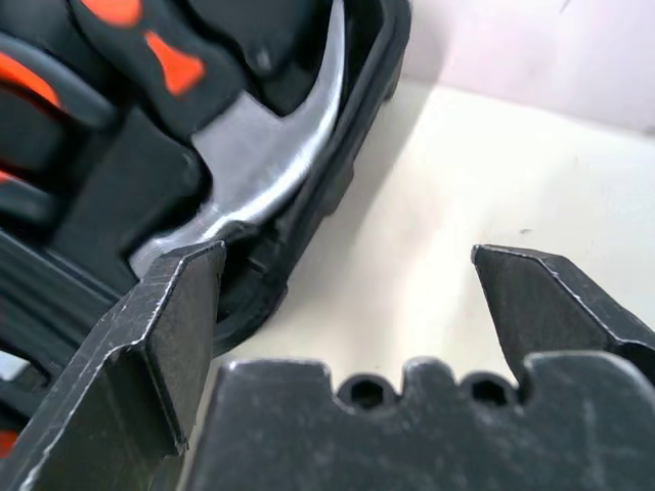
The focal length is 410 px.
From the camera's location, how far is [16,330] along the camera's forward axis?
13.6 centimetres

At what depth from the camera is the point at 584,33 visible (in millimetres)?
131

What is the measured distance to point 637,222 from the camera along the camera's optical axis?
0.120 metres

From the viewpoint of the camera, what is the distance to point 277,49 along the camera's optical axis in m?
0.137

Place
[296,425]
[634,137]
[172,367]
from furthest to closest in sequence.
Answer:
[634,137] > [172,367] > [296,425]

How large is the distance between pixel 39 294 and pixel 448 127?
0.148 metres

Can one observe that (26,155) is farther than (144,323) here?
Yes

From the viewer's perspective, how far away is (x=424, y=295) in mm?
124

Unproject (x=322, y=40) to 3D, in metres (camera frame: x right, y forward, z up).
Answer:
(0.001, 0.134, 0.068)

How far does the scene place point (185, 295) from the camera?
2.95 inches

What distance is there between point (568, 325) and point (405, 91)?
93 millimetres

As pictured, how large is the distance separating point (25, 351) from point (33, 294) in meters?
0.019

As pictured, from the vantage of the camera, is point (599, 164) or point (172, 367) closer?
point (172, 367)

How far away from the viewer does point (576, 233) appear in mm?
121

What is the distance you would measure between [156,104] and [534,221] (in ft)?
0.431

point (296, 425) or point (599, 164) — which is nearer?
point (296, 425)

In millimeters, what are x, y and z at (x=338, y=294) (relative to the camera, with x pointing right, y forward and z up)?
(5, 126, -16)

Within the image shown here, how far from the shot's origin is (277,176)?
0.424ft

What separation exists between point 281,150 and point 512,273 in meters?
0.078

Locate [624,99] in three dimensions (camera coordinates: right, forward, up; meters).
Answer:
(0.096, 0.126, 0.045)

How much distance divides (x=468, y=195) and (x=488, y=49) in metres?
0.051

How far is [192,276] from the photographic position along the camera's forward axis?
3.14 inches

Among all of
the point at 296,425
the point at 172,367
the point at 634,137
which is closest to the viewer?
the point at 296,425
